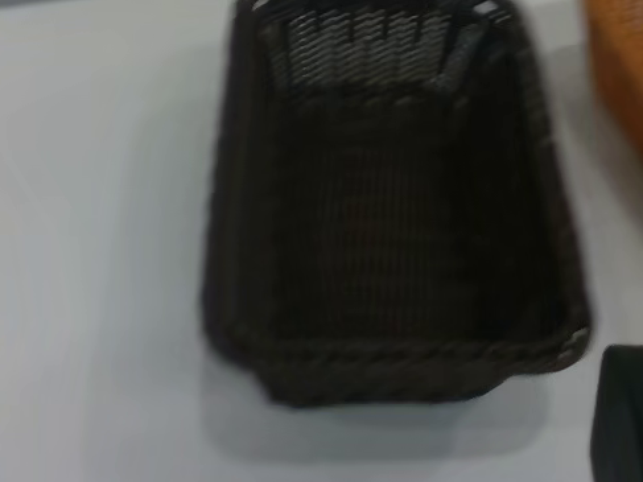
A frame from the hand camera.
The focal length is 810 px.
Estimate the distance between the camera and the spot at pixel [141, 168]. 601 mm
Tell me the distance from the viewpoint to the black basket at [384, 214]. 561 mm
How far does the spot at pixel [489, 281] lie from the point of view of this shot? 515 mm
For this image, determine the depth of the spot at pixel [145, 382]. 498 mm
